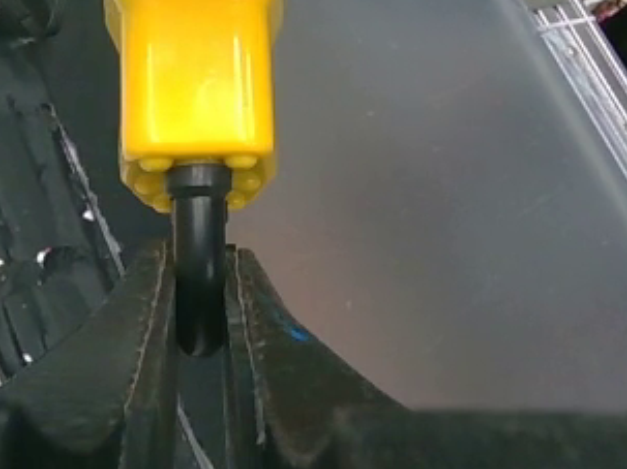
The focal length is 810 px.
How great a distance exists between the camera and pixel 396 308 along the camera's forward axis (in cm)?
50.3

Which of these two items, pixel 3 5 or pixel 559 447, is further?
pixel 3 5

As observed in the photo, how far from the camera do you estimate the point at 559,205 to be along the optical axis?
2.046 ft

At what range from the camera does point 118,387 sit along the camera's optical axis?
0.082 metres

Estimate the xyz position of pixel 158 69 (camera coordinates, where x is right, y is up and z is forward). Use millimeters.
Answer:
(-22, 24, 115)

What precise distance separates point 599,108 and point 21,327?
51.2 cm

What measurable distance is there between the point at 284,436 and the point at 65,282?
352mm

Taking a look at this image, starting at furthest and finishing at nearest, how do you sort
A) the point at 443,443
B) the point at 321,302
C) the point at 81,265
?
the point at 321,302
the point at 81,265
the point at 443,443

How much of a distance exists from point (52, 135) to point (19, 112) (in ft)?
0.070

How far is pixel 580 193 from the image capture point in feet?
2.110

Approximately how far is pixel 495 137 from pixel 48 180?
0.340m

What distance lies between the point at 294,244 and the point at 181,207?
359mm

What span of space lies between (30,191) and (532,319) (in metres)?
0.338

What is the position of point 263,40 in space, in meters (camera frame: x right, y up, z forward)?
(-0.007, 0.029, 0.119)

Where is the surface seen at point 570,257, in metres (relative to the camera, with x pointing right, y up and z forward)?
(0.180, -0.015, 0.606)

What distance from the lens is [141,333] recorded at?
9.9cm

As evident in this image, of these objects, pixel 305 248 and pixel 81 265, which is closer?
pixel 81 265

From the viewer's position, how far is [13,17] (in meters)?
0.427

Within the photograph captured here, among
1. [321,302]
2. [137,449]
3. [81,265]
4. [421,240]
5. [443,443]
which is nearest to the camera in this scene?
[443,443]

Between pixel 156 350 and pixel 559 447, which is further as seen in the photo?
pixel 156 350

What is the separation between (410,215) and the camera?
1.766 feet

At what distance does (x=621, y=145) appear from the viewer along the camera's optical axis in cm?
69.3

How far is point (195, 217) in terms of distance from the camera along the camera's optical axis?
12.1 cm
